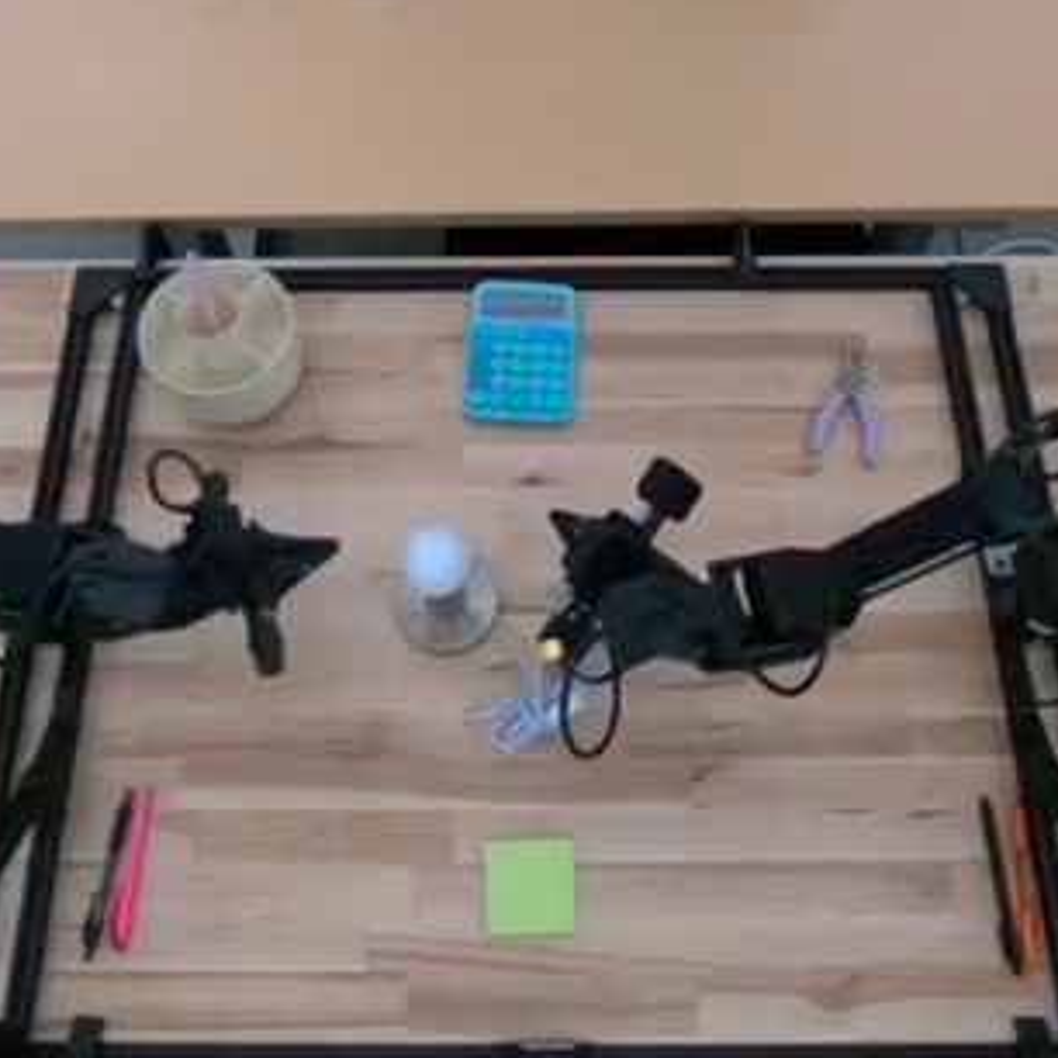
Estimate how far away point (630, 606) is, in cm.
78.8
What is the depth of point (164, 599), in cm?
88.2
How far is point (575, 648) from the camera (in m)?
0.911
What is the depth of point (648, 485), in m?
0.896
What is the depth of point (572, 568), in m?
0.848
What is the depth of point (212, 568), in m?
0.862
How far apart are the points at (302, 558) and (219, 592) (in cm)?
8.0
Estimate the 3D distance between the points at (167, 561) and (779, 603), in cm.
48.4
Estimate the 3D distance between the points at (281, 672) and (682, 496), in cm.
35.9
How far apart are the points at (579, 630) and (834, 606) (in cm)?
21.6
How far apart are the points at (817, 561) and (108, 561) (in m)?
0.514
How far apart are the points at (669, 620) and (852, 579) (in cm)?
13.0
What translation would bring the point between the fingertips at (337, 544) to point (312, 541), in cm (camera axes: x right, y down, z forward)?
-1.9, -0.4, -1.3
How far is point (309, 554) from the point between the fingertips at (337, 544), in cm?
3.1
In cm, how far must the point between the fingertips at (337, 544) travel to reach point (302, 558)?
3.8
